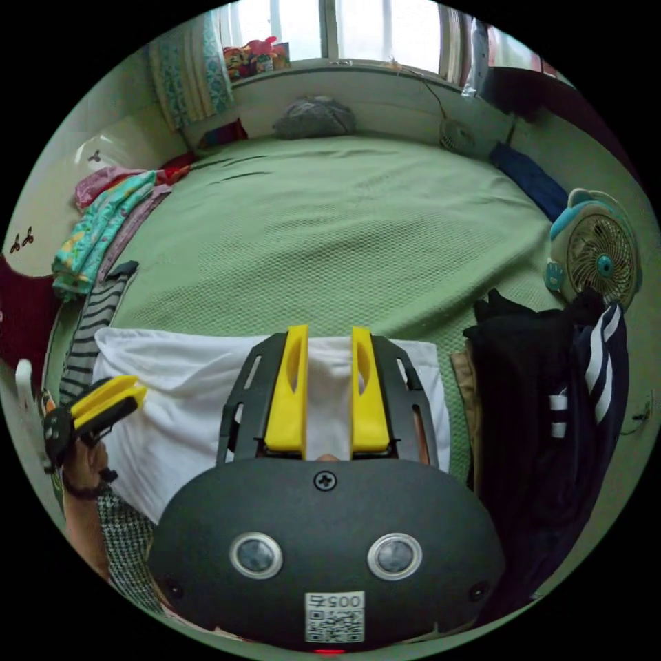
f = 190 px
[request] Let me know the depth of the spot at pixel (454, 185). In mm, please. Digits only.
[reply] 416
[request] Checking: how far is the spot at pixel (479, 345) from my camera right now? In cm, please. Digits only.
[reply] 16.2
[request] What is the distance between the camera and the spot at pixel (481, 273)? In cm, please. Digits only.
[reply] 23.1
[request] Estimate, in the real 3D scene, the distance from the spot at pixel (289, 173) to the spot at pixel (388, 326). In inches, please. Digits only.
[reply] 21.6
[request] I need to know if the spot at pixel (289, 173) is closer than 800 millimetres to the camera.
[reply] Yes.
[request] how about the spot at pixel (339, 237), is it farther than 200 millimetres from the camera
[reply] Yes.
